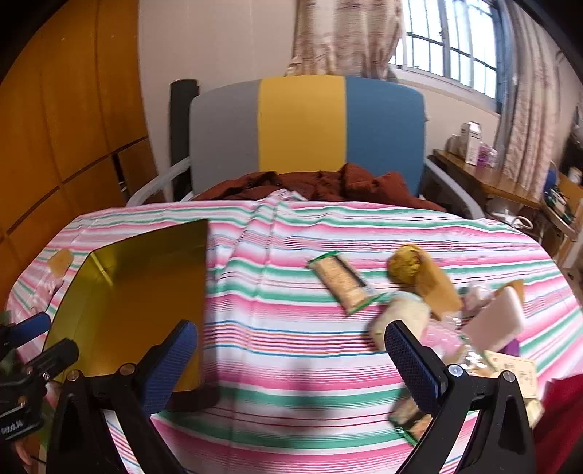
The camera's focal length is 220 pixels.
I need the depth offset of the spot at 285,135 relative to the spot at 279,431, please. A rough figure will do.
71 centimeters
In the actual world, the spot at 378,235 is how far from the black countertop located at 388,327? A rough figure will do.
not in view
